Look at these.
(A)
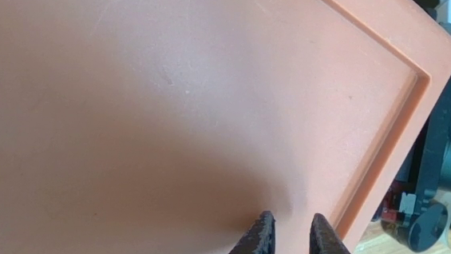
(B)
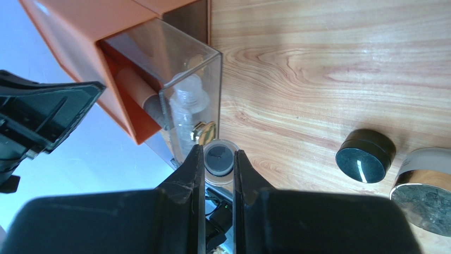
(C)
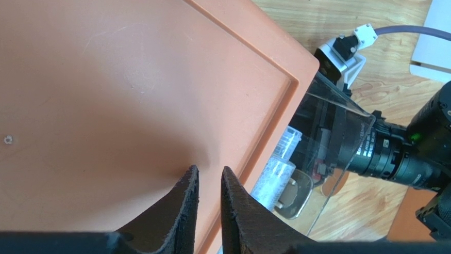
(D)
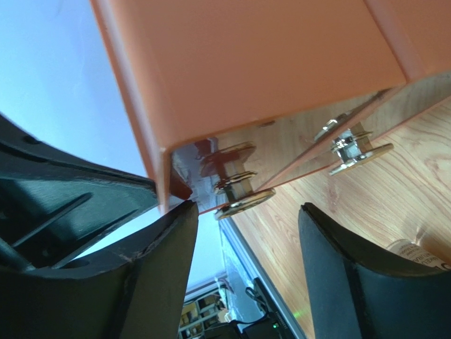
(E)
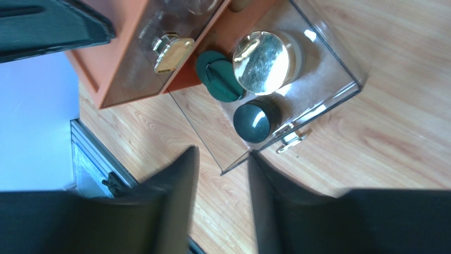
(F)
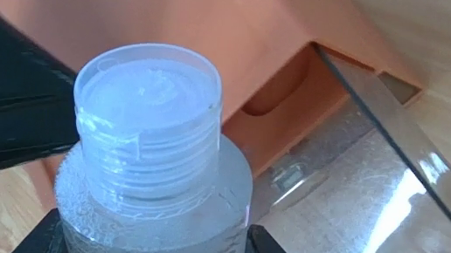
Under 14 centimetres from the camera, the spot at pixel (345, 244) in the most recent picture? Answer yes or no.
no
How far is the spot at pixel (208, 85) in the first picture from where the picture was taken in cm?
Depth: 12.0 centimetres.
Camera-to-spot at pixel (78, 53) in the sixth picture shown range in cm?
28.1 centimetres or so.
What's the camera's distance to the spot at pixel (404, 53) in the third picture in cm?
I'd say 52.3 centimetres.
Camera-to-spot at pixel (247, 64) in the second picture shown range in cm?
It's 29.3 centimetres away.
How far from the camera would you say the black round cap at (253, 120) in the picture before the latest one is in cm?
It's roughly 24.6 centimetres from the lens.
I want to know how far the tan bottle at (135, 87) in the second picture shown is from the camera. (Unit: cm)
Close to 32.7 centimetres.
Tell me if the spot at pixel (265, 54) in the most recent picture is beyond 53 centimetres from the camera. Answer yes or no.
no
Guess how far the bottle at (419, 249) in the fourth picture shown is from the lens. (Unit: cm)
About 17.8 centimetres.
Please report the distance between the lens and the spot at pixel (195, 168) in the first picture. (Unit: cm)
About 12.5 centimetres from the camera.
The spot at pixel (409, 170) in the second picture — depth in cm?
It's about 19.0 centimetres away.
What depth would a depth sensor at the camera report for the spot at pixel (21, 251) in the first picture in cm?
Maybe 11.1 centimetres.
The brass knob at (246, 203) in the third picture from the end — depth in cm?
14.5 centimetres.
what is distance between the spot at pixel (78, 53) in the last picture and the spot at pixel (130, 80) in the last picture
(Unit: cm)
Around 18.1 centimetres.
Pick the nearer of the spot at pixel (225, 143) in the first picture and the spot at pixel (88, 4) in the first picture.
The spot at pixel (88, 4) in the first picture is closer.
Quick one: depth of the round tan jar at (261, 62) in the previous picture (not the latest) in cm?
Estimated at 20.2 centimetres.
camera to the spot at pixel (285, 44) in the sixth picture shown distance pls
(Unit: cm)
21.3 centimetres from the camera.
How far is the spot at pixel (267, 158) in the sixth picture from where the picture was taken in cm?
Roughly 29.7 centimetres.
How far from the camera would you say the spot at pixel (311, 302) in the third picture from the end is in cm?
Roughly 10.4 centimetres.
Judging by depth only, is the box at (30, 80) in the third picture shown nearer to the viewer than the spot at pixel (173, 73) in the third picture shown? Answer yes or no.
yes
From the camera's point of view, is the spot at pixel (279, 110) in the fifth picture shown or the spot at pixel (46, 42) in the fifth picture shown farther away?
I'd go with the spot at pixel (279, 110) in the fifth picture shown.
